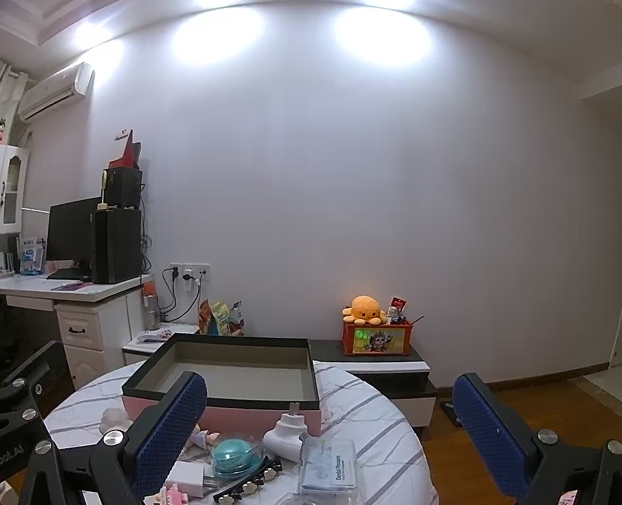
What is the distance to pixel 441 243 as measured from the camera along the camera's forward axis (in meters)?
1.550

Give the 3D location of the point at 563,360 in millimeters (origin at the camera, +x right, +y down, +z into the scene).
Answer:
(2021, 784, 1590)

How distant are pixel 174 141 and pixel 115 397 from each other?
59.84 inches

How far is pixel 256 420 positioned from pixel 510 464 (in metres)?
0.338

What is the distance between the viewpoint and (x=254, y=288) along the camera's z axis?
5.080 ft

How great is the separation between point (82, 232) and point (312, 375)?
1.672 meters

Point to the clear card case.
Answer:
(332,471)

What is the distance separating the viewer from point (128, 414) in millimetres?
312

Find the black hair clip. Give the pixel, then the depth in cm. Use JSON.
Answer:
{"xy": [248, 485], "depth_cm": 22.8}

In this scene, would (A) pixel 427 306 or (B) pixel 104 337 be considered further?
(A) pixel 427 306

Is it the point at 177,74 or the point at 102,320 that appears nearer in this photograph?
the point at 102,320

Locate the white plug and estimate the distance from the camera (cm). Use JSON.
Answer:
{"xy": [289, 435], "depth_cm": 29.0}

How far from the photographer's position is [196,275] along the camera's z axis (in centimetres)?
153.8

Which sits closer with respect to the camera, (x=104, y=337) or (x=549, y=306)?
(x=104, y=337)

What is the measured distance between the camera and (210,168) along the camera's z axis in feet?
4.976

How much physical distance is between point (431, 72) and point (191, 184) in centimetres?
159.4

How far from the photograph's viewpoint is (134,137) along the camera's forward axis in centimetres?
150.1

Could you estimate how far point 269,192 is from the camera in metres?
1.528

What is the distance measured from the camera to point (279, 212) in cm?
153.4

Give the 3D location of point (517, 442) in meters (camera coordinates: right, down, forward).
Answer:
(0.057, 0.050, 0.053)
